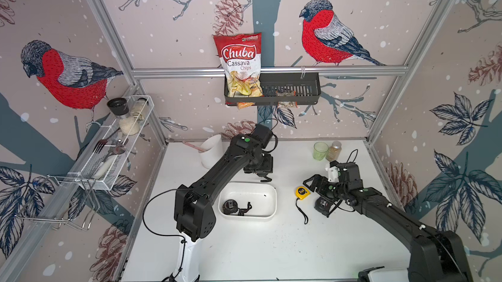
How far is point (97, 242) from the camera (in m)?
0.773
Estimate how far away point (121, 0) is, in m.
0.765
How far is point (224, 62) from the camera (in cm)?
85.2
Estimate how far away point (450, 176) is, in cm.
76.6
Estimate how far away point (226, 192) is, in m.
1.002
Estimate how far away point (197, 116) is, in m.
1.166
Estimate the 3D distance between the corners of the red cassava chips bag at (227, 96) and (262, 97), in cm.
14.6
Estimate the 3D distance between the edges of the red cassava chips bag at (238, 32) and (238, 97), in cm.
24.4
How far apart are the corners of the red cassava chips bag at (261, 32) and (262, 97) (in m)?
0.238
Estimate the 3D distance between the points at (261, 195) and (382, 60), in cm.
79.9
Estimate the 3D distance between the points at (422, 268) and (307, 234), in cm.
48.9
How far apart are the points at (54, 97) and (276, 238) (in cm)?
87.1
